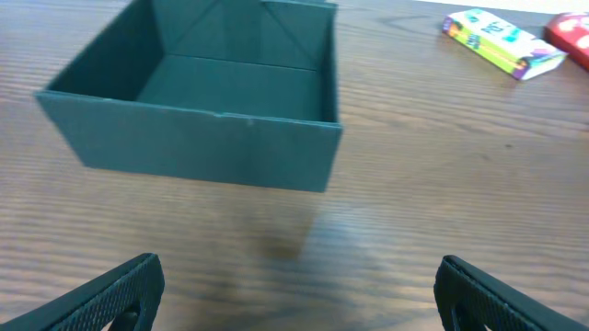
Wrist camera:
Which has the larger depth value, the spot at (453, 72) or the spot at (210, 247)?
spot at (453, 72)
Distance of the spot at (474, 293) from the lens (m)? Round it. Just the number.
0.07
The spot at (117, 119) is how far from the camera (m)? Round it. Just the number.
0.20
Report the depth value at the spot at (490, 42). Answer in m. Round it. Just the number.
0.42
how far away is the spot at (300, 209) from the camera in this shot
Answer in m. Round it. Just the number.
0.25
